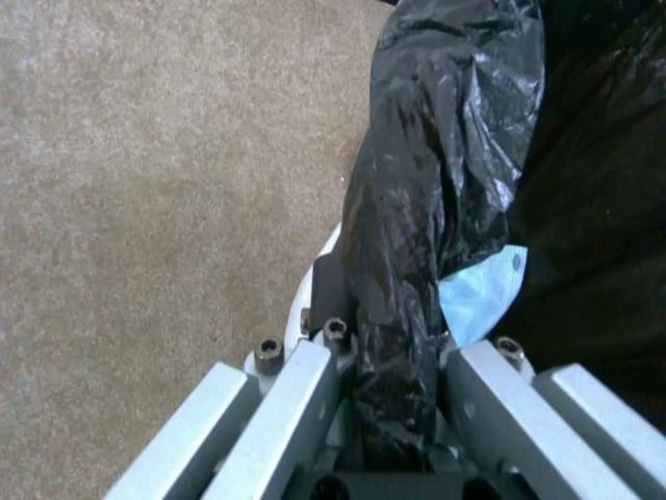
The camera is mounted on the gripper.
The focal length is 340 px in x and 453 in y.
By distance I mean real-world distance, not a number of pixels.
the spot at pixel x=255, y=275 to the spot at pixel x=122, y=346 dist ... 6 in
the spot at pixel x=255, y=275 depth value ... 17 in
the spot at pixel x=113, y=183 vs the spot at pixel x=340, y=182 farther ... The spot at pixel x=340, y=182
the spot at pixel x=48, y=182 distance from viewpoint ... 14 in
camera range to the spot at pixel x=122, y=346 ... 14 in
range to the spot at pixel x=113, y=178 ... 15 in
